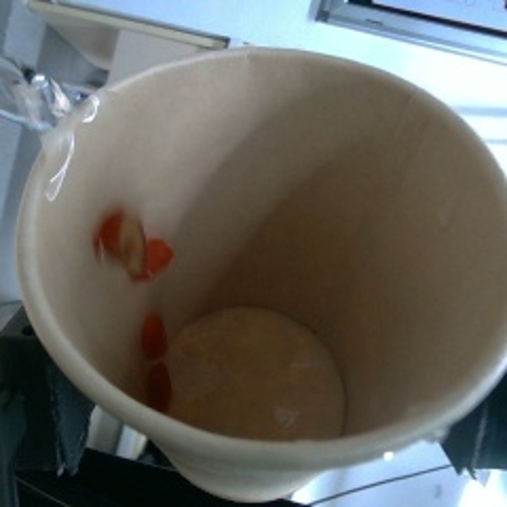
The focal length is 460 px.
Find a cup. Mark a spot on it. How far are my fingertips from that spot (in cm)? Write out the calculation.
Where the fingertips would meet: at (244, 280), depth ≈ 11.2 cm
Cup: at (269, 263), depth ≈ 15.3 cm
Forward = object depth − fingertip depth = 15.3 − 11.2 = 4.1 cm
Right of the fingertips ≈ 1.2 cm
Down from the fingertips ≈ -0.3 cm
Total distance = √(forward² + right² + down²) = √(4.1² + 1.2² + (-0.3)²) = 4.3 cm
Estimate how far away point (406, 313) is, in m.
0.096
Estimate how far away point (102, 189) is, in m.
0.091
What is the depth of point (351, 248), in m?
0.122
